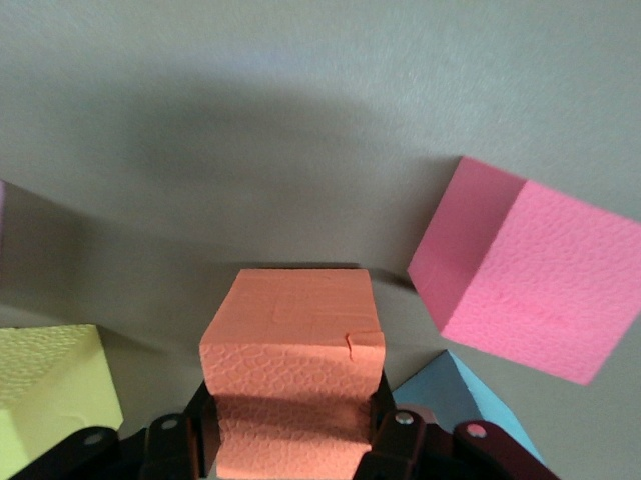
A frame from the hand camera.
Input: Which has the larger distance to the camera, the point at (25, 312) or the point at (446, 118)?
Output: The point at (25, 312)
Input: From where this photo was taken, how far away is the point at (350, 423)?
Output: 5 in
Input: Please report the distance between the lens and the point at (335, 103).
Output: 6 in
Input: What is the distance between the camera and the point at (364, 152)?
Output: 7 in
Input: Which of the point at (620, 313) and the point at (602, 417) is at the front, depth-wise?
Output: The point at (620, 313)
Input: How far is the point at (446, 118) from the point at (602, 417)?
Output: 7 in
